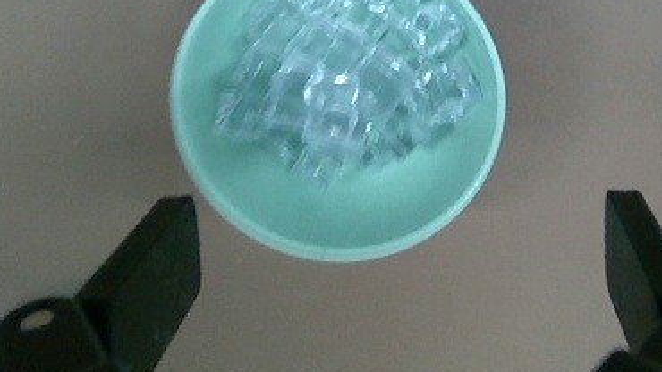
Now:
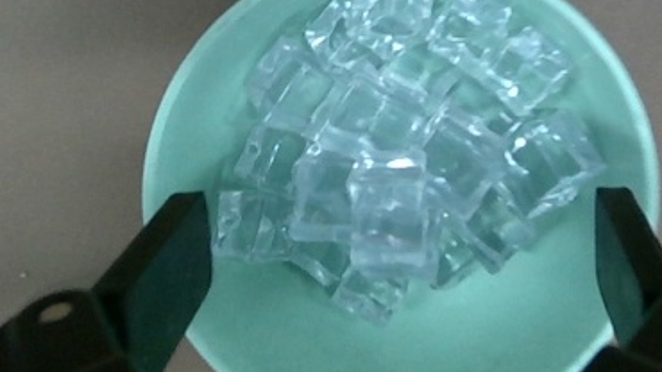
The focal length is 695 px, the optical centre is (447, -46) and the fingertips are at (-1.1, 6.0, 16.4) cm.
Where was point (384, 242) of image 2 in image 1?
[327, 130]
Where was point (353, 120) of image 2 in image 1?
[313, 51]
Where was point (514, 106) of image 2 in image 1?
[422, 51]
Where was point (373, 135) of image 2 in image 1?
[325, 61]
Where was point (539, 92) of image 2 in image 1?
[438, 42]
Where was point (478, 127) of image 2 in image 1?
[399, 63]
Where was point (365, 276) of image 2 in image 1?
[314, 153]
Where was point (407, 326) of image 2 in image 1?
[340, 188]
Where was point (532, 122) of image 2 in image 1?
[438, 63]
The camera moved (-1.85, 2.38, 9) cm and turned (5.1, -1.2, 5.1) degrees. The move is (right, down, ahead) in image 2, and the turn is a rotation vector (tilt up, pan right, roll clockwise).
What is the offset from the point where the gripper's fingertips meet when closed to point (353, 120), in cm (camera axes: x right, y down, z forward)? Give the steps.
Match in image 1: (313, 51)
Lens distortion: small
Without the rotation = (313, 51) rotated by (-5.1, 1.2, -5.1) degrees = (338, 126)
Disparity in x = 338 - 353 = -15 px
Pixels from centre = 338 - 447 = -109 px
Depth = (focal length × move right - pixels from centre × move ahead) / disparity = (695 × (-1.85) - (-109) × 9) / (-15) = (-1285.75 - (-981)) / (-15) = -304.75 / (-15) = 20.3 cm
Right of the camera = (x - centre x) × depth / focal length = (353 - 447) × 20.3 / 695 = -2.7 cm
Down from the camera = (y - centre y) × depth / focal length = (120 - (-46)) × 20.3 / 695 = 4.8 cm
Offset = (right, down, depth) - fingertips = (-2.7, 4.8, 20.3) - (-1.1, 6.0, 16.4) = (-1.6, -1.2, 3.9) cm
Would the fingertips close on that exact spot? no
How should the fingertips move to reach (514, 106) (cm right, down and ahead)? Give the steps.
Match in image 1: (422, 51)
Lens distortion: small
Without the rotation = (422, 51) rotated by (-5.1, 1.2, -5.1) degrees = (448, 116)
Disparity in x = 448 - 514 = -66 px
Pixels from centre = 448 - 447 = 1 px
Depth = (focal length × move right - pixels from centre × move ahead) / disparity = (695 × (-1.85) - 1 × 9) / (-66) = (-1285.75 - 9) / (-66) = -1294.75 / (-66) = 19.6 cm
Right of the camera = (x - centre x) × depth / focal length = (514 - 447) × 19.6 / 695 = 1.9 cm
Down from the camera = (y - centre y) × depth / focal length = (106 - (-46)) × 19.6 / 695 = 4.3 cm
Offset = (right, down, depth) - fingertips = (1.9, 4.3, 19.6) - (-1.1, 6.0, 16.4) = (3.0, -1.7, 3.2) cm
Would the fingertips close on that exact spot? no
